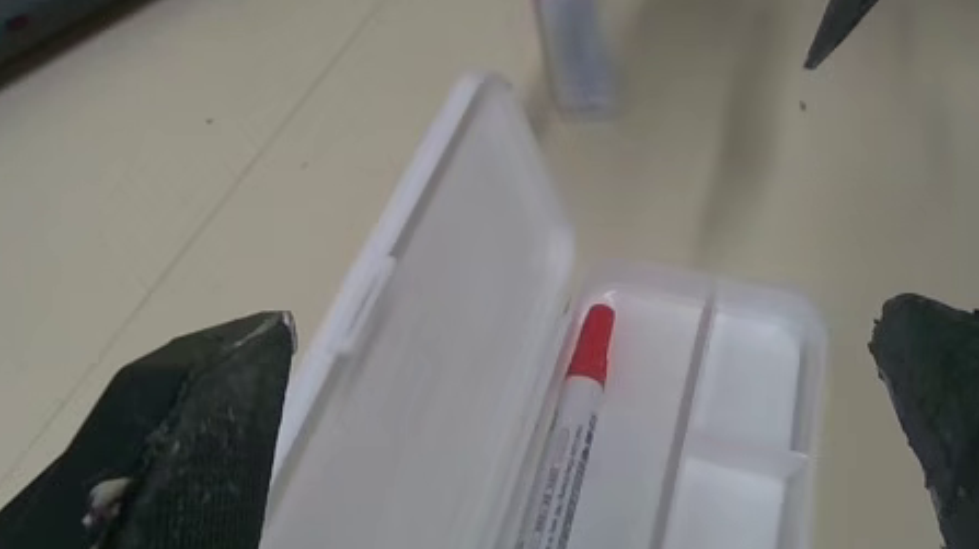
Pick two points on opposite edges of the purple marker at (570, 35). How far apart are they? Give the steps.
Real size ≈ 2.8 cm
Edge pixels: (542, 42), (600, 29)
Apparent size = √((600 - 542)² + (42 - 29)²) = 59 px
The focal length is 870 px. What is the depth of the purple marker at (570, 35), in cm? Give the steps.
Depth = focal length × real size / apparent size = 870 × 2.8 / 59 = 41.3 cm
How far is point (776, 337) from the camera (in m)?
0.288
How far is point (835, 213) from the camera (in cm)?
33.0
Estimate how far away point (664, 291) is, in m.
0.306
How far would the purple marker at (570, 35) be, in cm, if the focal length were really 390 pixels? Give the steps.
Depth = focal length × real size / apparent size = 390 × 2.8 / 59 = 18.5 cm
